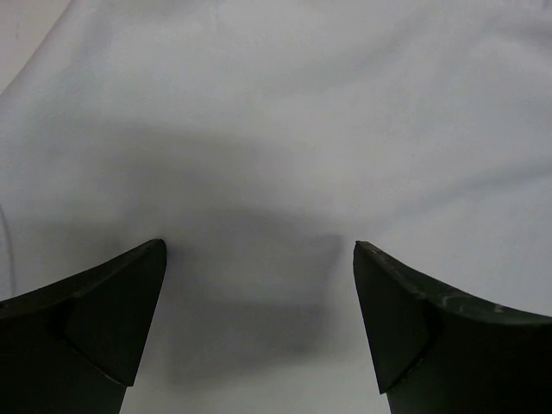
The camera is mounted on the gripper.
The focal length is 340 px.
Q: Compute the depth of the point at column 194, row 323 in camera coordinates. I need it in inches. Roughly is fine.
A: 6 inches
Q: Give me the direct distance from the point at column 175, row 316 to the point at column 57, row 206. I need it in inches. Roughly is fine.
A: 3 inches
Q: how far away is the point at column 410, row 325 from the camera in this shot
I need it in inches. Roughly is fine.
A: 3 inches
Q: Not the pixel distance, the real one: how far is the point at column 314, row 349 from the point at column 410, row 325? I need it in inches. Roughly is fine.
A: 4 inches
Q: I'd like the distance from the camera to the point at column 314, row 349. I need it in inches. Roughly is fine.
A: 7 inches
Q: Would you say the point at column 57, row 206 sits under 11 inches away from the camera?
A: yes
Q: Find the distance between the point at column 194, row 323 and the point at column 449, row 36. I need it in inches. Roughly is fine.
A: 7 inches
